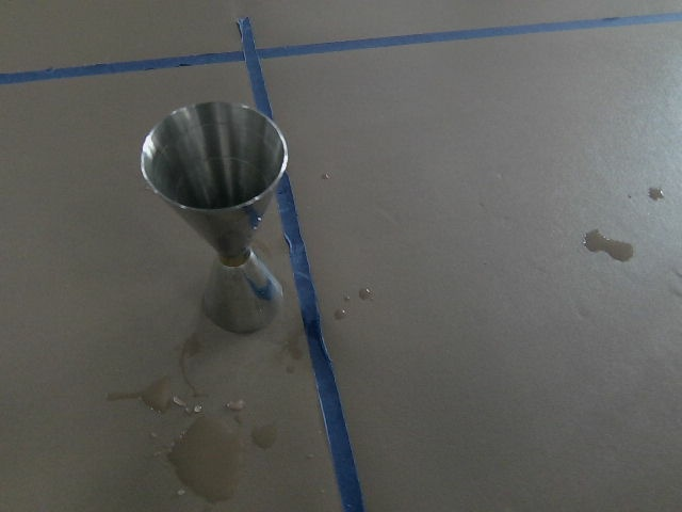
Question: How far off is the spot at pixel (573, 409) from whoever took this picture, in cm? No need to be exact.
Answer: About 25 centimetres.

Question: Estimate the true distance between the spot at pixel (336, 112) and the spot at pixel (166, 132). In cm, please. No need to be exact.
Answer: They're about 18 centimetres apart.

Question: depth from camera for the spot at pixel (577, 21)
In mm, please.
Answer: Approximately 409 millimetres.

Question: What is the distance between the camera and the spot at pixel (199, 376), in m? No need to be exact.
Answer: I'd estimate 0.25 metres.

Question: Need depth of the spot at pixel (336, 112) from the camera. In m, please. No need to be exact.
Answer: 0.34 metres from the camera.

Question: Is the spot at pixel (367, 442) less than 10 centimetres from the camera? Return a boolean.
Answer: False

